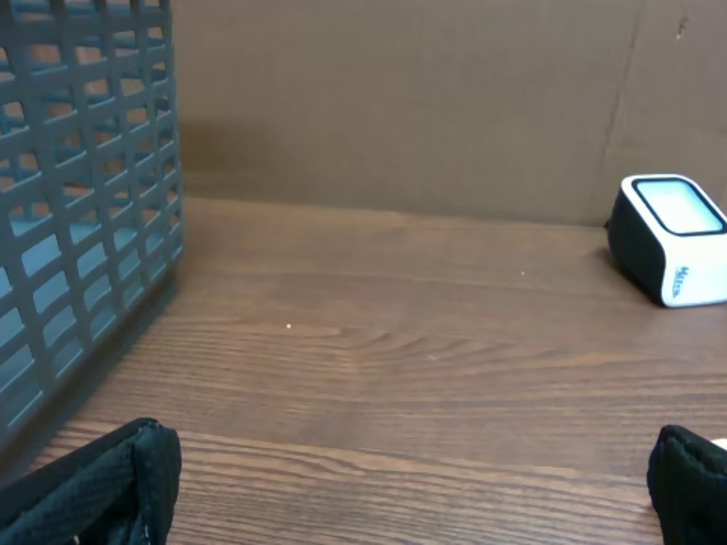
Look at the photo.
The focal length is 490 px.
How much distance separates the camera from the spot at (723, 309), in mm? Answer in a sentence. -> The camera sees the spot at (723, 309) at a depth of 425 millimetres.
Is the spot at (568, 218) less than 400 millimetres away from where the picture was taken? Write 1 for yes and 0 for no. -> 0
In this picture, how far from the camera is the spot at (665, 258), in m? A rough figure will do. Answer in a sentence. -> The spot at (665, 258) is at a depth of 0.41 metres.
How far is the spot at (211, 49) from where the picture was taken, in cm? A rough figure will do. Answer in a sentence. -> Relative to the camera, the spot at (211, 49) sits at a depth of 59 centimetres.
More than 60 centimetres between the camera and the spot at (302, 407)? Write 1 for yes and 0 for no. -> 0
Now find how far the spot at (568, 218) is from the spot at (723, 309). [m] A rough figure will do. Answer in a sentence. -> Measured point to point, the spot at (723, 309) and the spot at (568, 218) are 0.21 metres apart.
